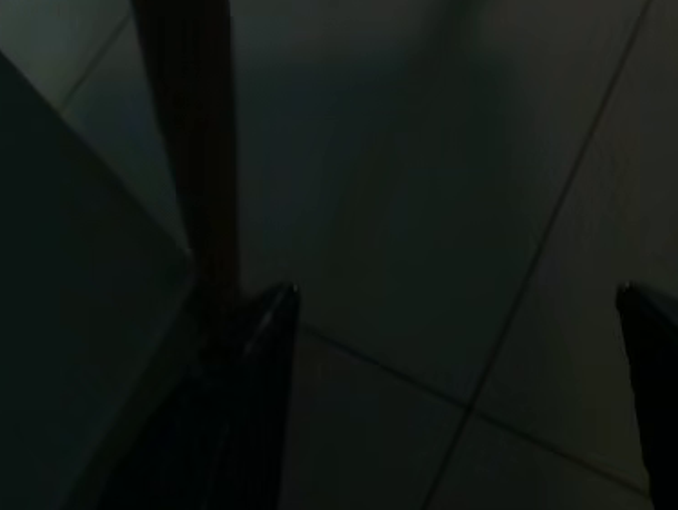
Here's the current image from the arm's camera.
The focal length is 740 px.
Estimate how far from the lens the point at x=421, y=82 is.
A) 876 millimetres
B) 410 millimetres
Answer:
A) 876 millimetres
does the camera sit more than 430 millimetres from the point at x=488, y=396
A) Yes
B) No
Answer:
A) Yes
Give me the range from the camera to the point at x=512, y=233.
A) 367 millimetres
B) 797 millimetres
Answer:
B) 797 millimetres
